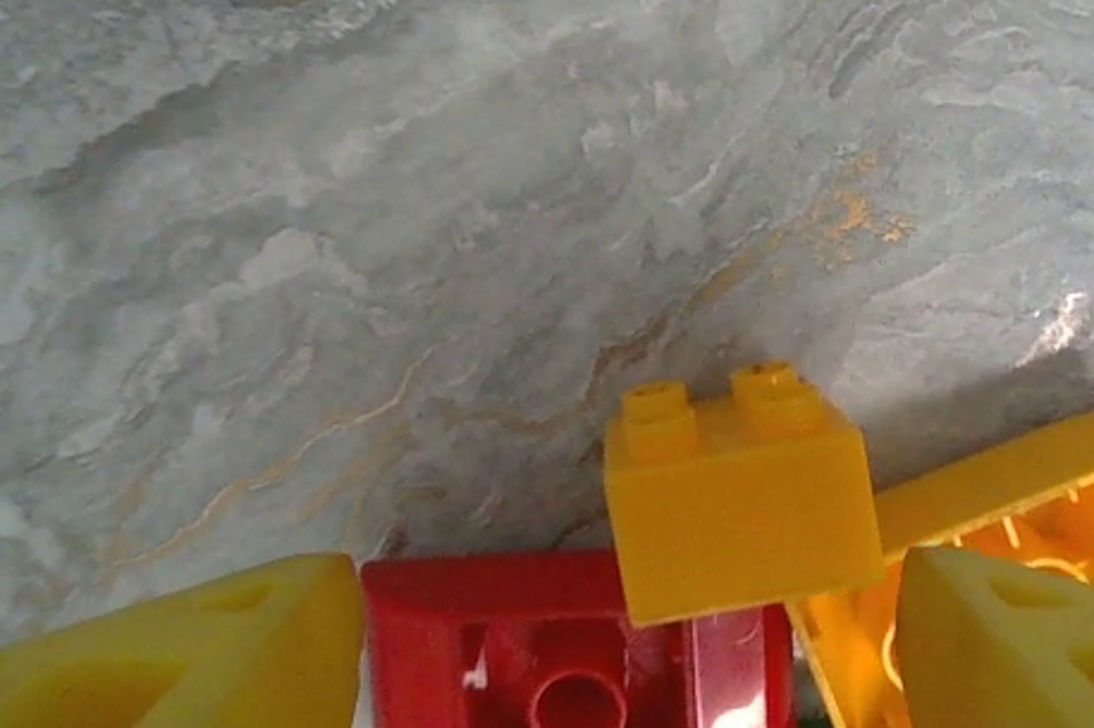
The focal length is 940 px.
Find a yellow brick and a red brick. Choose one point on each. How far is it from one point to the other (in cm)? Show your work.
Yellow brick: pixel (744, 514), depth: about 11.3 cm
Red brick: pixel (552, 705), depth: about 12.7 cm
Difference in the image plane: about 3.9 cm
Depth difference = 12.7 - 11.3 = 1.4 cm
Straight-line distance = sqrt(difference in the image plane^2 + depth difference^2) = sqrt(3.9^2 + 1.4^2) = 4.1 cm
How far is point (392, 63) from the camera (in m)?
0.139
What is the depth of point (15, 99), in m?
0.139
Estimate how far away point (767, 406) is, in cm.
12.1
